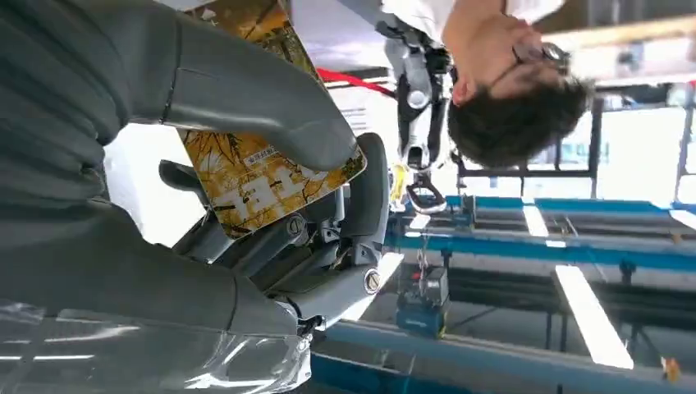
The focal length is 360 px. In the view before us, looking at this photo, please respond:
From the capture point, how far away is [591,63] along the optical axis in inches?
88.33

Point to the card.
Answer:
[263, 168]

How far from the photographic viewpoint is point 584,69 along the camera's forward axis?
2.268 meters

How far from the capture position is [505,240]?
11.149 ft

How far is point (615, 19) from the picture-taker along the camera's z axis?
1.984 metres
